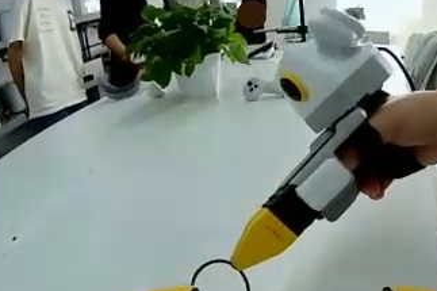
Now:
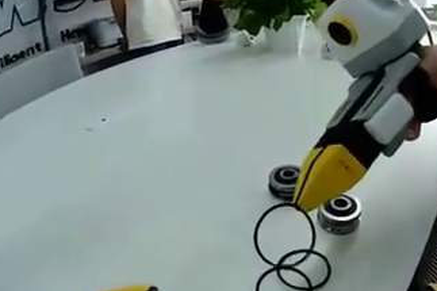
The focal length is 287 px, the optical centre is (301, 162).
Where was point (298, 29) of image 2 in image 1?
[213, 69]
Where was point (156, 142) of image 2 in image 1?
[74, 275]
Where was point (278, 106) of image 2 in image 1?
[207, 188]
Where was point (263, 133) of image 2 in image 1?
[198, 241]
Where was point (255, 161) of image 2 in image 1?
out of view
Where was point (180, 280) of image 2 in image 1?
out of view
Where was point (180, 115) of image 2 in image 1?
[94, 222]
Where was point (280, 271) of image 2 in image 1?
out of view
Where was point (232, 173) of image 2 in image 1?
out of view
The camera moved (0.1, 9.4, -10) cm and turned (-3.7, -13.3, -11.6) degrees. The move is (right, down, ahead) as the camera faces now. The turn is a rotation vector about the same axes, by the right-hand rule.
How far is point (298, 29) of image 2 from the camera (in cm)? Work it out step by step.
Match in image 1: (213, 69)
Lens distortion: too large to triangulate
Estimated depth ≈ 87.0 cm
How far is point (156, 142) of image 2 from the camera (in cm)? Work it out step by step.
Match in image 1: (74, 275)
Lens distortion: too large to triangulate
Estimated depth ≈ 39.8 cm
